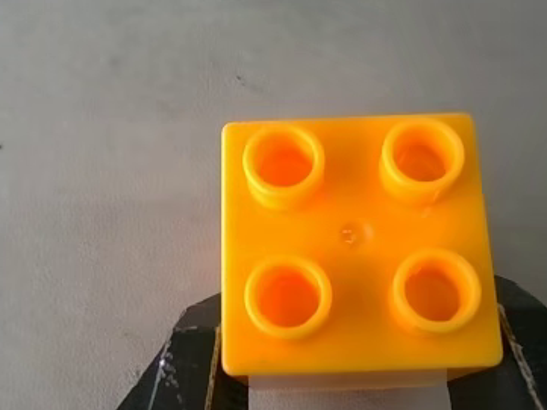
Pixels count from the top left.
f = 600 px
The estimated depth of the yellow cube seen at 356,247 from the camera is 0.073 m.
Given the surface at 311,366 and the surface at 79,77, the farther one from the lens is the surface at 79,77.
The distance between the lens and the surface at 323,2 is 0.145 m.
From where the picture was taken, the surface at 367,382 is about 0.078 m away.
